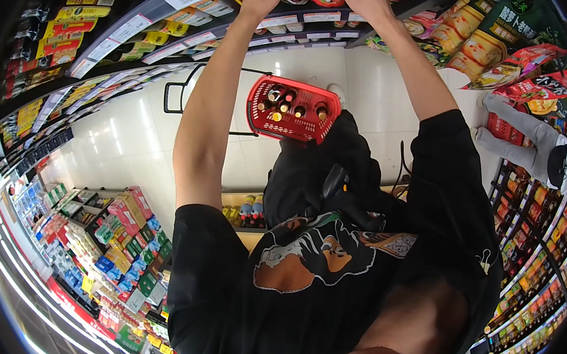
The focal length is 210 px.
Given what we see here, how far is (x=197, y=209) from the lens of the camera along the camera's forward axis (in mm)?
231

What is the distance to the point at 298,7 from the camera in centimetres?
37.8

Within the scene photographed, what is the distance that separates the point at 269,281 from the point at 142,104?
4.38 meters

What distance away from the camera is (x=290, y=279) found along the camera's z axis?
230mm

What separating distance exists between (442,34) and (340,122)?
0.60 m

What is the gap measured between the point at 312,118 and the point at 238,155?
2.007ft

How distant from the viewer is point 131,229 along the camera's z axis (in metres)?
1.58

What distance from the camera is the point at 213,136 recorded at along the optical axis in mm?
261

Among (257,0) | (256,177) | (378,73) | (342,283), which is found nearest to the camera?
(342,283)

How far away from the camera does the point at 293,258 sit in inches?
10.19

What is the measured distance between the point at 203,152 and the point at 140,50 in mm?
477

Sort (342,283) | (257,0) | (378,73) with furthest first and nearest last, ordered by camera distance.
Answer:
(378,73), (257,0), (342,283)

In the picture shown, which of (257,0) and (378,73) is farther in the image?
(378,73)

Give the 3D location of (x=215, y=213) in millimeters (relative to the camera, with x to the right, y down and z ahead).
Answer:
(-84, 46, 240)

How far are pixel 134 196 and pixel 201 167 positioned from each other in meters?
1.98

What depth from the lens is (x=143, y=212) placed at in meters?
1.69

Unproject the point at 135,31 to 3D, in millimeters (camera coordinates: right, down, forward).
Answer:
(-262, -246, 212)

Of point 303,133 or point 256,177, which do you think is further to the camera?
point 256,177

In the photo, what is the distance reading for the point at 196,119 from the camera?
239 mm

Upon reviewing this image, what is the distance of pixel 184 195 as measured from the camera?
0.23m

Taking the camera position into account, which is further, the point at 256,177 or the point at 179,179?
the point at 256,177

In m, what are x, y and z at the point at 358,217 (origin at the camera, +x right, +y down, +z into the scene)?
(0.147, 0.081, 0.379)

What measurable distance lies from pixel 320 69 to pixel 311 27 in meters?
0.54
